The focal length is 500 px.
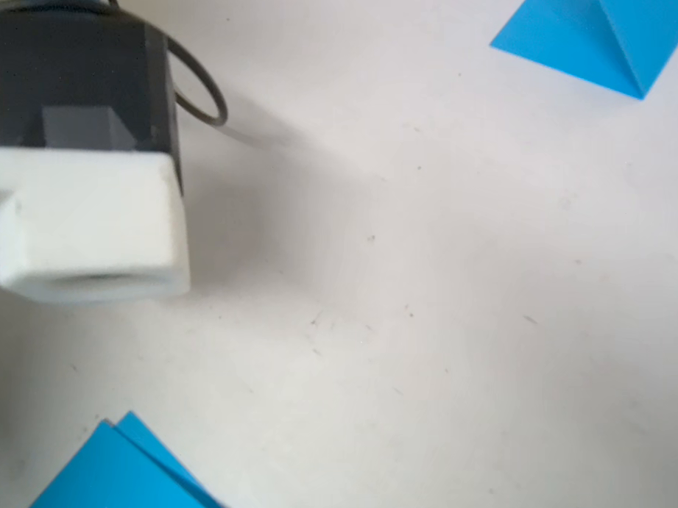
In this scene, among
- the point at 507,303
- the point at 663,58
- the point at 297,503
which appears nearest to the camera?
the point at 297,503

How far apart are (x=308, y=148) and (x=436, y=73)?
0.188ft

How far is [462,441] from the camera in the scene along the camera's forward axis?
0.370 feet

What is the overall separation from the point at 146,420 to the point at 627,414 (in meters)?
0.12

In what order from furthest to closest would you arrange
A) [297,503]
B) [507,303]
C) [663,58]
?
[663,58] > [507,303] > [297,503]

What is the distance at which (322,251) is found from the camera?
145mm

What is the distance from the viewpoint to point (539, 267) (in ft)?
0.45

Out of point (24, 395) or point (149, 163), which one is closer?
point (149, 163)

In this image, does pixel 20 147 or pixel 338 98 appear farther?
pixel 338 98

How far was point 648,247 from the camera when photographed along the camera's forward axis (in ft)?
0.46

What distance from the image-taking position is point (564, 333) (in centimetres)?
12.7

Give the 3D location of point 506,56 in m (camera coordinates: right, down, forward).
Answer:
(0.062, -0.068, 0.191)

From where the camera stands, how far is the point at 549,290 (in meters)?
0.13

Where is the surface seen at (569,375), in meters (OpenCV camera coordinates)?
(0.057, 0.028, 0.121)

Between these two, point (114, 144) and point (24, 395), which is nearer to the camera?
point (114, 144)

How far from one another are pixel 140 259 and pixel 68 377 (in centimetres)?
6.3

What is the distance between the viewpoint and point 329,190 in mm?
158

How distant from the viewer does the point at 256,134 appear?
174mm

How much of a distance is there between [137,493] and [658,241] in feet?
0.49

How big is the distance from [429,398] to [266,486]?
43 mm

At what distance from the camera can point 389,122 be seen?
174 mm

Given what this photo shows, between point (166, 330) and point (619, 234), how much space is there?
130mm

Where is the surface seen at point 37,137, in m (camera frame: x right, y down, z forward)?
(-0.051, -0.018, 0.085)
